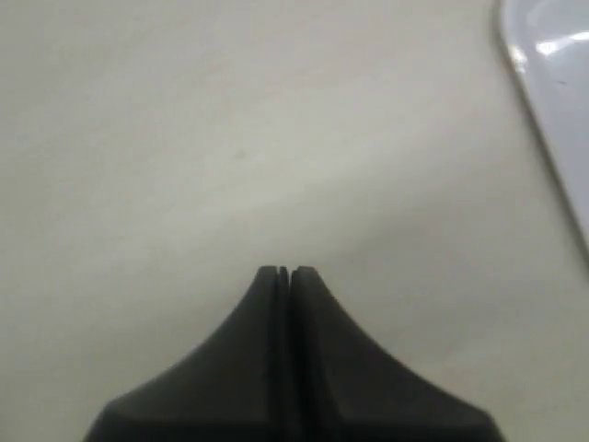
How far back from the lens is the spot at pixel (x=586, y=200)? 25.7 cm.
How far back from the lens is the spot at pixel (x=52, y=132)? 32.0 cm.
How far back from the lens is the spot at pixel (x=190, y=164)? 30.3 cm.
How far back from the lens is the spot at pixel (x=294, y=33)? 28.6 cm.
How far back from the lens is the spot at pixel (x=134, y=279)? 31.3 cm.
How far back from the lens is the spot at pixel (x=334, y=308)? 9.3 cm.
